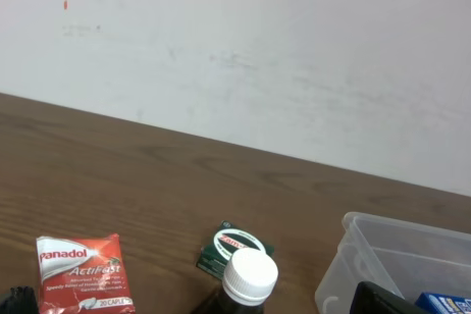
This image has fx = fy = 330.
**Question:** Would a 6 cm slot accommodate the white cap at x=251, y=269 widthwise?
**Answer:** Yes.

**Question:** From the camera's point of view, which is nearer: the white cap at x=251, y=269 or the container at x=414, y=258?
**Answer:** The white cap.

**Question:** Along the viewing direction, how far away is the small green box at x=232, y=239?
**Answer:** 34.9 cm.

